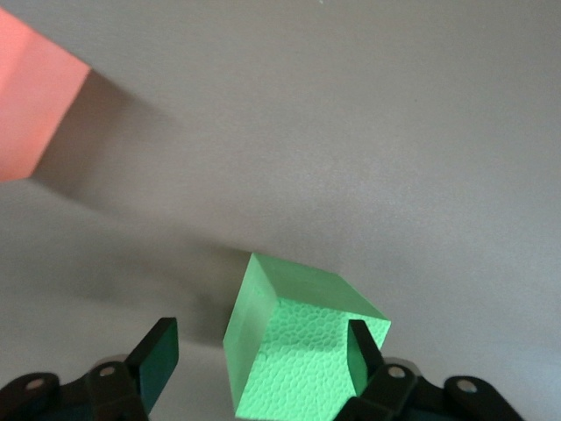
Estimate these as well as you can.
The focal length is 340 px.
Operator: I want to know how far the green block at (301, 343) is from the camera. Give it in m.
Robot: 0.148
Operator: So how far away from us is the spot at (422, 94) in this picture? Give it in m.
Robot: 0.206
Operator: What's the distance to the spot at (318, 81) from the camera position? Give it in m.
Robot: 0.190
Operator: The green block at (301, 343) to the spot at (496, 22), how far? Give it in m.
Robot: 0.224
